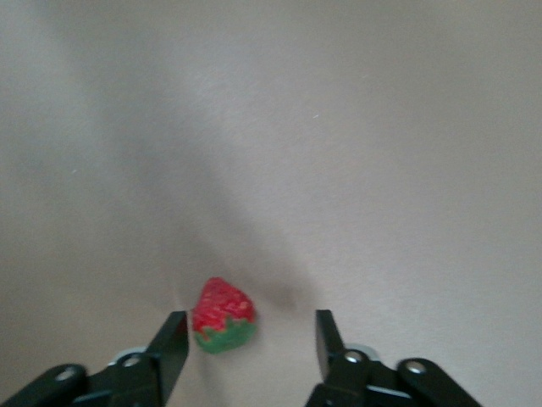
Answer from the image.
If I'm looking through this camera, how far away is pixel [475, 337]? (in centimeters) 17.3 centimeters
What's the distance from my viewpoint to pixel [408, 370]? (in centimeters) 10.2 centimeters
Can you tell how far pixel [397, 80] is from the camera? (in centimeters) 19.0 centimeters
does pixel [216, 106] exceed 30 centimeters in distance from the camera no
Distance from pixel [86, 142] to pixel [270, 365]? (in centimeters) 15.9 centimeters
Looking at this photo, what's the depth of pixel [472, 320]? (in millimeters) 174 millimeters
